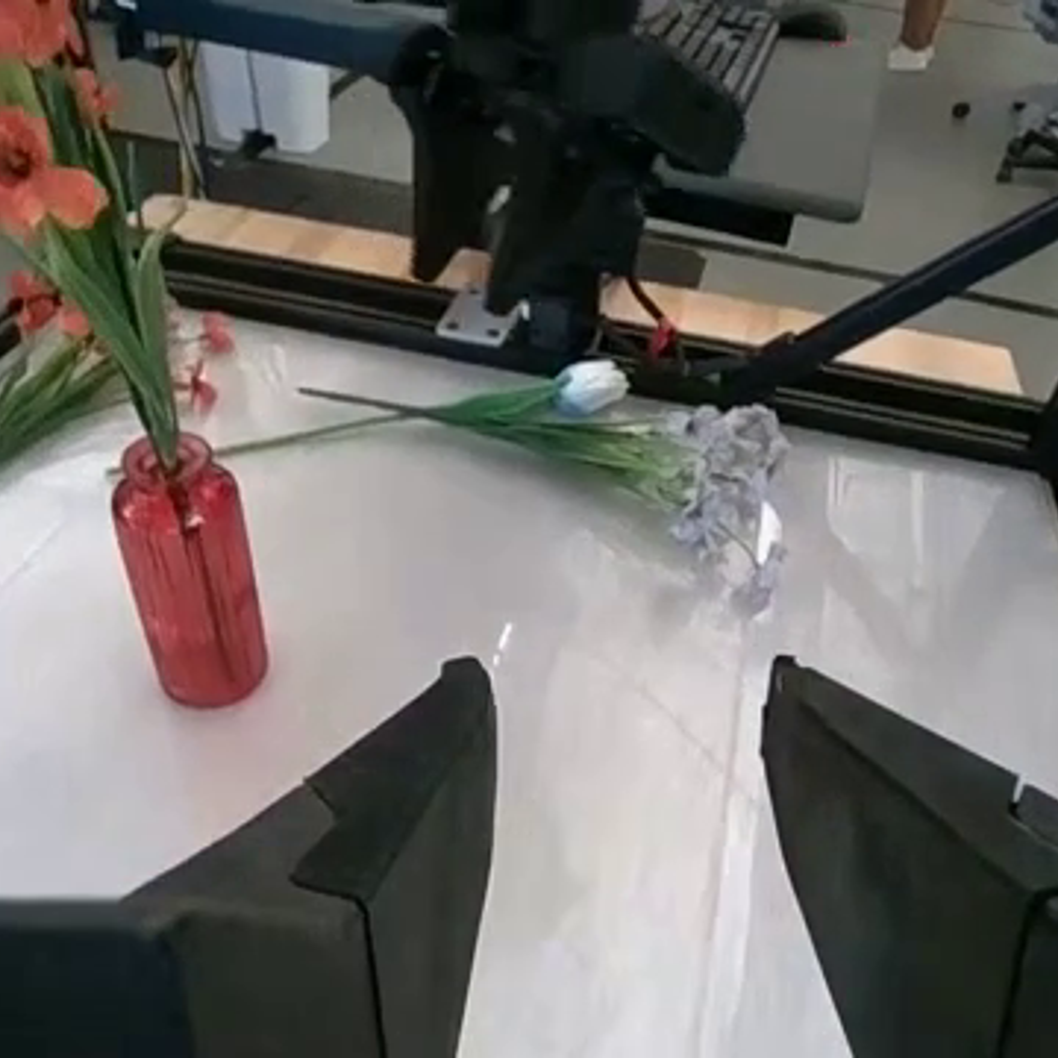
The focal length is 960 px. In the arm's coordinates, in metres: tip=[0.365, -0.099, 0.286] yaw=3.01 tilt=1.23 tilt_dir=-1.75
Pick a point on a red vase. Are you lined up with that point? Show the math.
Red vase: at (177, 515)
Going straight down, the gripper lands: below the image
Error right in the image ≈ -0.138 m
Error up in the image ≈ 0.227 m
Image right, in the arm's axes = (cos(yaw), sin(yaw)) = (cos(3.01), sin(3.01)) = (-0.991, 0.131)
Image up, in the arm's axes = (-sin(yaw), cos(yaw)) = (-0.131, -0.991)
Move = error right × image right + error up × image up = -0.138 × (-0.991, 0.131) + 0.227 × (-0.131, -0.991) = (0.107, -0.243) m
New position = tip + move = (0.365, -0.099) + (0.107, -0.243) = (0.472, -0.342) m
Length of the move = √(0.107² + (-0.243)²) = 0.266 m
Lined up (within 0.02 m)? 0.266 ≥ 0.02, so no
